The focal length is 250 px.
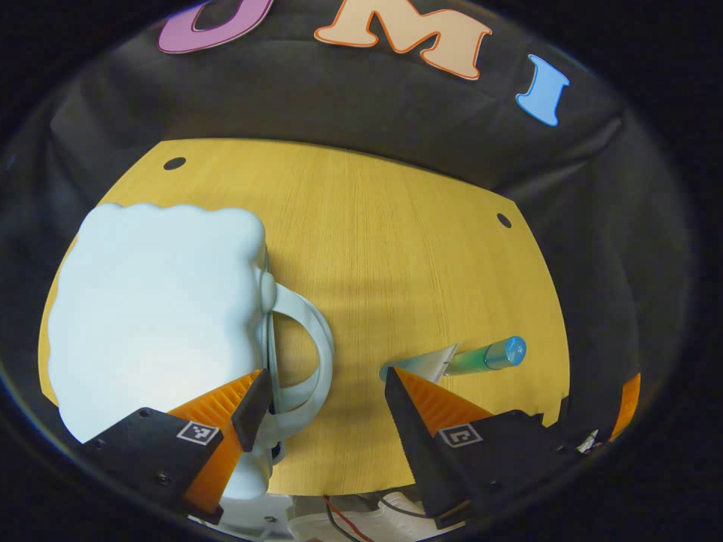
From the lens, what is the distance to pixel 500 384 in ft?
1.02

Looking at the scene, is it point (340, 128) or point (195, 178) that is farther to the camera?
point (340, 128)

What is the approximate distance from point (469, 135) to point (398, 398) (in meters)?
0.65

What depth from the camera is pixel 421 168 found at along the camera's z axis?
1.902 ft

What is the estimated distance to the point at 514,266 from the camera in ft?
1.55

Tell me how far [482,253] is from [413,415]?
446 millimetres

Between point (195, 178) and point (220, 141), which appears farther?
point (220, 141)

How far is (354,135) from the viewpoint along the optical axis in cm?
50.4

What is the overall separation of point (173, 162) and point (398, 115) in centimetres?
53.7

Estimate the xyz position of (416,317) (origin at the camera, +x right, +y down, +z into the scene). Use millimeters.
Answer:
(80, 75, 335)

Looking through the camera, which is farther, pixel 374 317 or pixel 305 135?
pixel 305 135

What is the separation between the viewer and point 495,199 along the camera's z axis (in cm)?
62.6

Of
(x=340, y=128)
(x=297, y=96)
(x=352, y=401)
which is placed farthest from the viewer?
(x=340, y=128)

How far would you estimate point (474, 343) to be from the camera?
336mm

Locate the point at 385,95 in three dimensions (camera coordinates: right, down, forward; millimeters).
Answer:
(69, -442, 402)

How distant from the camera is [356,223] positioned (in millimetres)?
396

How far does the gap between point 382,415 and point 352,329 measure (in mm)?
132

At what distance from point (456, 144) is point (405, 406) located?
646mm

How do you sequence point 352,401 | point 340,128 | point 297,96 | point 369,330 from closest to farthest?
point 352,401 < point 369,330 < point 297,96 < point 340,128

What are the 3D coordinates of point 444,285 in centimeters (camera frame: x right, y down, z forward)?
(13.8, 2.7, 38.1)

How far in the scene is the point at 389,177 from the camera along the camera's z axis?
0.51 metres

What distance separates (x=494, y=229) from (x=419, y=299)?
0.34 m

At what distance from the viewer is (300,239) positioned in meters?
0.35
